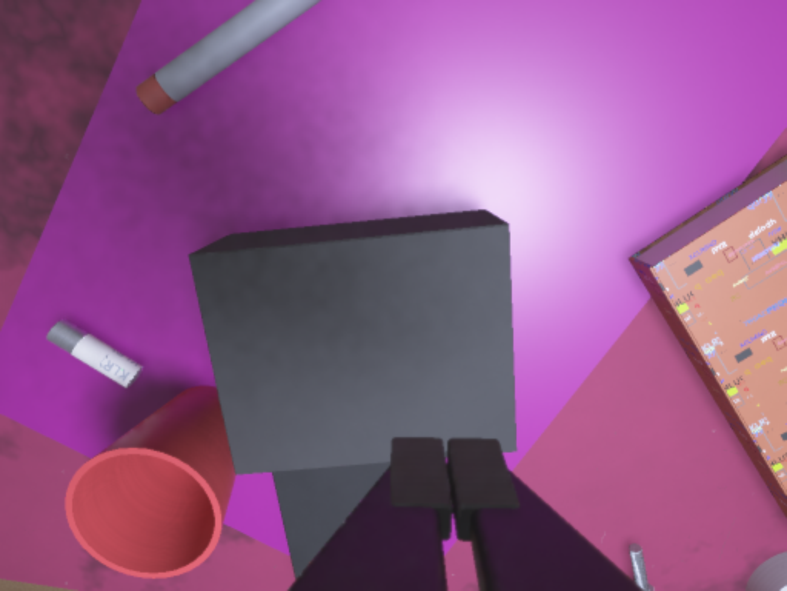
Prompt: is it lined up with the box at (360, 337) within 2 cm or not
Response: No.

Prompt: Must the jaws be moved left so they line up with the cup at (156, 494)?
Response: Yes.

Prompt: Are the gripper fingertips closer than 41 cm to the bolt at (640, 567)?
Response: Yes.

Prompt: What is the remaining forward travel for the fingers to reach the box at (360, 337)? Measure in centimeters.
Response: 11.9 cm.

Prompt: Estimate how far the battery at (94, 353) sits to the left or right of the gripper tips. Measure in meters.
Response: 0.179 m to the left.

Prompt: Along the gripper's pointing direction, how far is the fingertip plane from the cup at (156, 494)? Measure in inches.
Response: 5.3 in.

